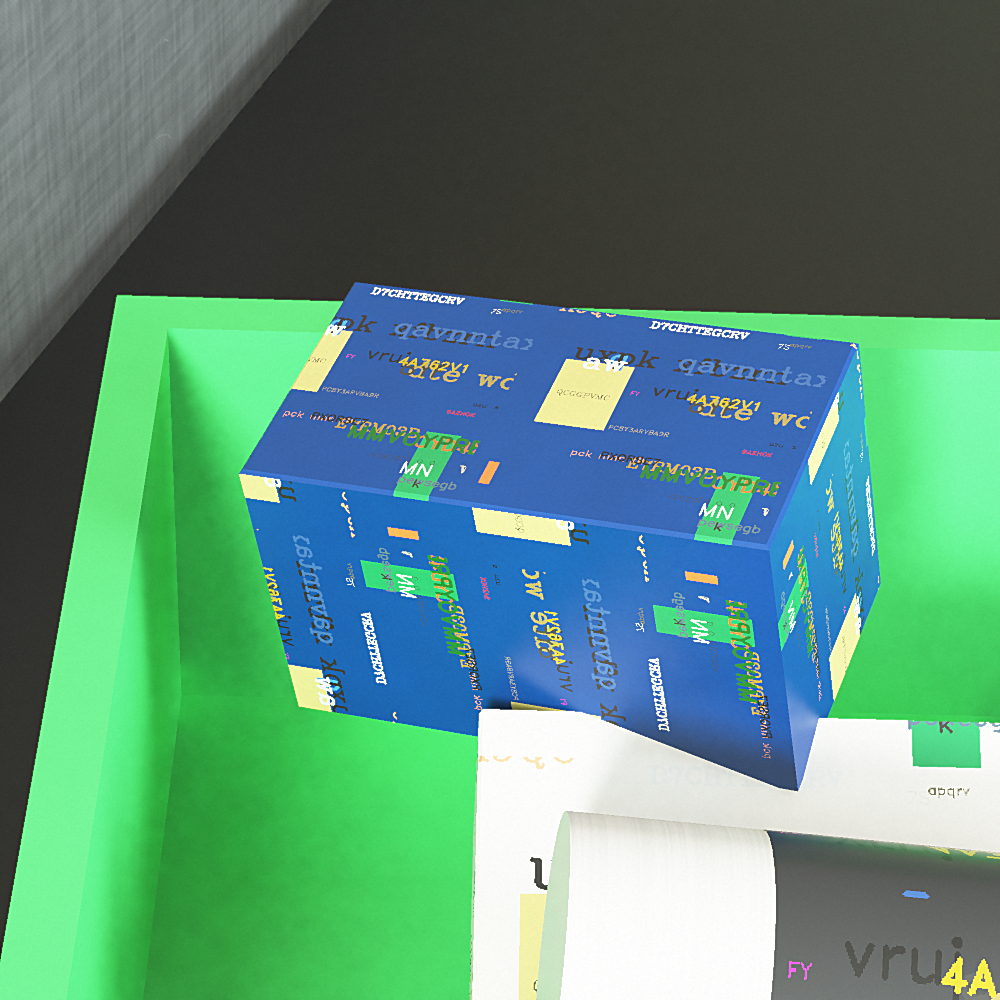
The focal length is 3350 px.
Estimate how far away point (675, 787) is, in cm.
72.2
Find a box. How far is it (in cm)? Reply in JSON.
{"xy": [570, 522], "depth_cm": 68.9}
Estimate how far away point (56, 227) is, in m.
1.042
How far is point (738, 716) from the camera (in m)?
0.711
